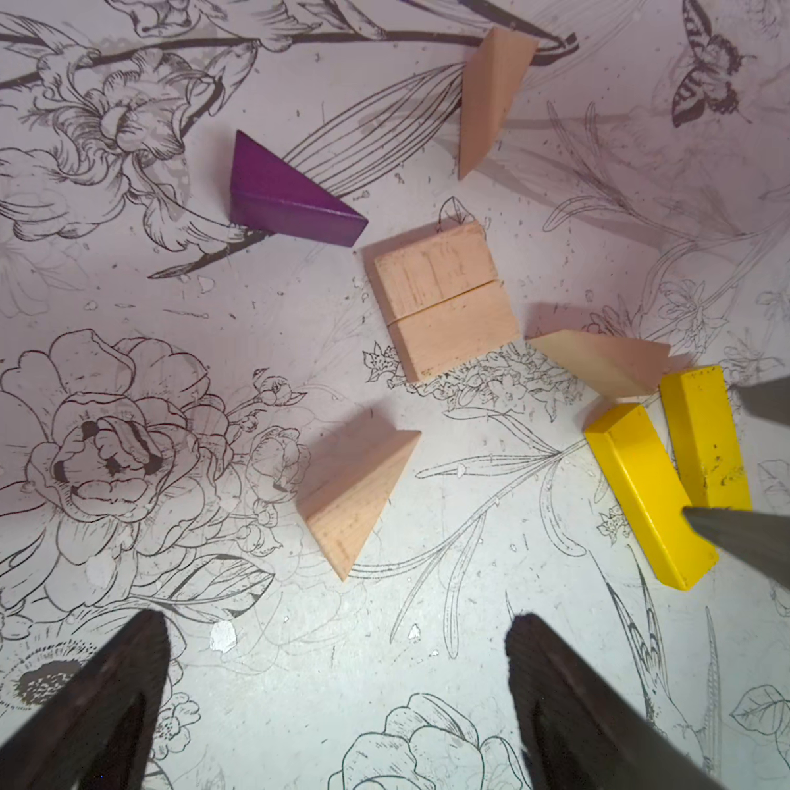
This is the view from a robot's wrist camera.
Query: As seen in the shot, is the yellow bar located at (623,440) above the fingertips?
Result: Yes.
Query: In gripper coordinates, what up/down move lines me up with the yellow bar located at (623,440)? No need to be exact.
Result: 4 cm down.
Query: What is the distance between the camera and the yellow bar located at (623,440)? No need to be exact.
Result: 23 cm.
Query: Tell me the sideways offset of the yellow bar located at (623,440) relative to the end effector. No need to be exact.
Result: 15 cm right.
